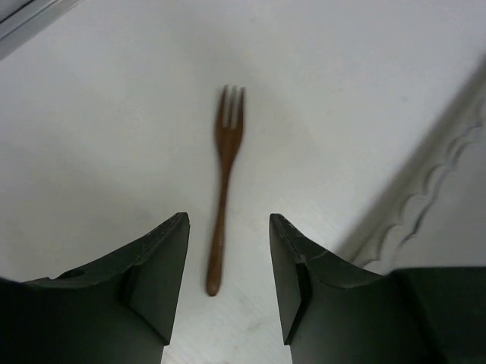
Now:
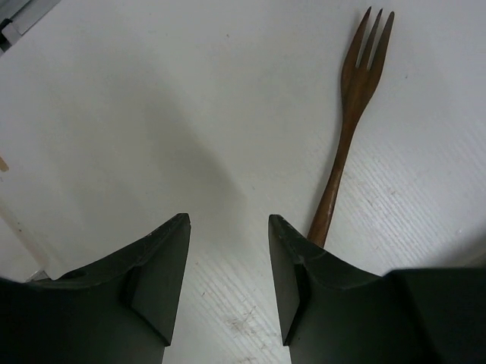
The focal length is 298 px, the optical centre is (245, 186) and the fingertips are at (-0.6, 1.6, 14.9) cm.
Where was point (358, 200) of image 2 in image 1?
[244, 230]
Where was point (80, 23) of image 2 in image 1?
out of view
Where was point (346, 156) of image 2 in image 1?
[226, 195]
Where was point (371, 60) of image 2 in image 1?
[235, 122]
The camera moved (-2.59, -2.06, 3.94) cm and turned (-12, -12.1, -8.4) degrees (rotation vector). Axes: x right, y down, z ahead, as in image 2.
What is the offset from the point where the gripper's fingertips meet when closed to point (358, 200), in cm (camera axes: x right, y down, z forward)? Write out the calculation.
In image 1: (244, 230)
Lens distortion: small
Without the rotation = (244, 230) rotated by (12, 12.1, 8.4) degrees = (306, 172)
Shift in x = 306 − 358 = -52 px
Pixels from centre = 306 − 245 = 61 px
Depth = (focal length × move right − pixels from centre × move ahead) / shift = (298 × (-2.59) − 61 × 3.94) / (-52) = (-771.82 − 240.34) / (-52) = -1012.16 / (-52) = 19.5 cm
Right of the camera = (x − centre x) × depth / focal length = (358 − 245) × 19.5 / 298 = 7.4 cm
Down from the camera = (y − centre y) × depth / focal length = (200 − 186) × 19.5 / 298 = 0.9 cm
Offset = (right, down, depth) − fingertips = (7.4, 0.9, 19.5) − (-0.6, 1.6, 14.9) = (8.0, -0.7, 4.6) cm
Between the fingers? no
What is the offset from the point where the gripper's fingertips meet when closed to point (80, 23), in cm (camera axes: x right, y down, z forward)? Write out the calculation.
In image 1: out of view, so can't triangulate
Depth ≈ 19.6 cm
Right of the camera ≈ -11.0 cm
Down from the camera ≈ -10.9 cm
Offset = (right, down, depth) − fingertips = (-11.0, -10.9, 19.6) − (-0.6, 1.6, 14.9) = (-10.4, -12.5, 4.7) cm
Between the fingers? no
